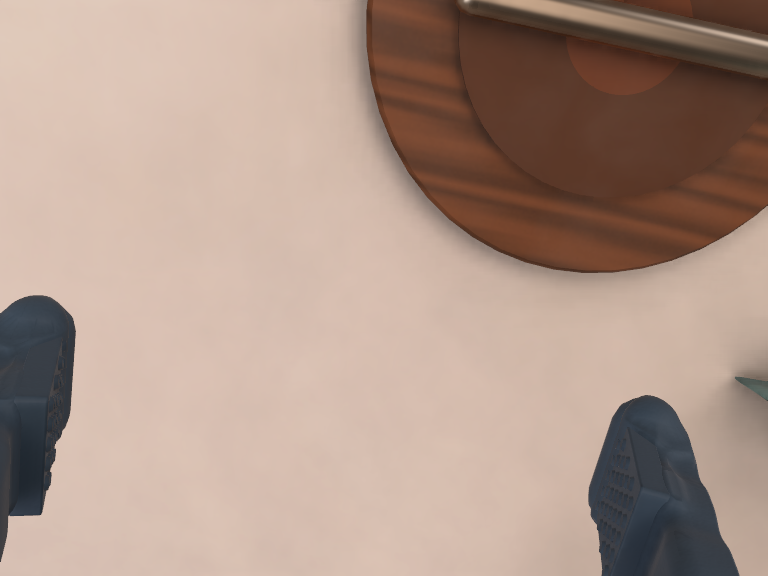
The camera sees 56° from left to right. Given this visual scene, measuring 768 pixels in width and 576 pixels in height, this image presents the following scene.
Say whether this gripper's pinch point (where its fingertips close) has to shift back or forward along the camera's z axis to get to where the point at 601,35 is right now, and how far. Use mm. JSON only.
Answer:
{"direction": "forward", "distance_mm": 129}

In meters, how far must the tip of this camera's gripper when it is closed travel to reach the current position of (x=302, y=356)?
0.216

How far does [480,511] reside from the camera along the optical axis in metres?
0.423

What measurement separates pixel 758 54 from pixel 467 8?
125 mm

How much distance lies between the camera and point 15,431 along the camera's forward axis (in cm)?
12.7

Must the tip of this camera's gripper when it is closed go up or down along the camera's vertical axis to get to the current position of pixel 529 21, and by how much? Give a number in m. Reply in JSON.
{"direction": "up", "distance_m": 0.139}

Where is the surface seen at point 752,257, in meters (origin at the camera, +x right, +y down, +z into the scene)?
(0.193, -0.016, 0.380)

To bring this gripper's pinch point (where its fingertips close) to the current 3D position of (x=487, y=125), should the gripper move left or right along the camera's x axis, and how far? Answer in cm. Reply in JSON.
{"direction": "right", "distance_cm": 5.6}

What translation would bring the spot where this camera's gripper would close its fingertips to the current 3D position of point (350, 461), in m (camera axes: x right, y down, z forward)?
(-0.010, 0.070, 0.235)

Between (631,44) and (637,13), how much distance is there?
12 millimetres

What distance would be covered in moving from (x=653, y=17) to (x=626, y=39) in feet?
0.044

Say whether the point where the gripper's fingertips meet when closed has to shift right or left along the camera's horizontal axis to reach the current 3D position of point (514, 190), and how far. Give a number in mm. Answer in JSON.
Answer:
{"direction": "right", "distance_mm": 71}

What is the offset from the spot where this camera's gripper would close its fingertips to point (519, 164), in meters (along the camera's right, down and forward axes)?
(0.072, -0.085, 0.162)

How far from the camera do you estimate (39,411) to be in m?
0.129

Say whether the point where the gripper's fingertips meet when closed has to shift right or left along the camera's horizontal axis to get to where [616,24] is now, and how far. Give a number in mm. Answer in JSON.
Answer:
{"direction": "right", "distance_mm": 105}

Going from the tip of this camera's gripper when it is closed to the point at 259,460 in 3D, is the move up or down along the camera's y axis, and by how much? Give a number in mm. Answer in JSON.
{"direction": "down", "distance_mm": 68}

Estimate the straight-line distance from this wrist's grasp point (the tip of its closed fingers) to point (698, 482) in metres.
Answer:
0.079

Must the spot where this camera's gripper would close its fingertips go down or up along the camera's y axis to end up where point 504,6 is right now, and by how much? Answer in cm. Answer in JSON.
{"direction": "up", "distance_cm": 14.3}

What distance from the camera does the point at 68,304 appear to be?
14.65 inches

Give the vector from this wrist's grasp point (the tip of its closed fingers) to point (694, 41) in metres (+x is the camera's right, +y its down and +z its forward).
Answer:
(0.139, -0.131, 0.129)
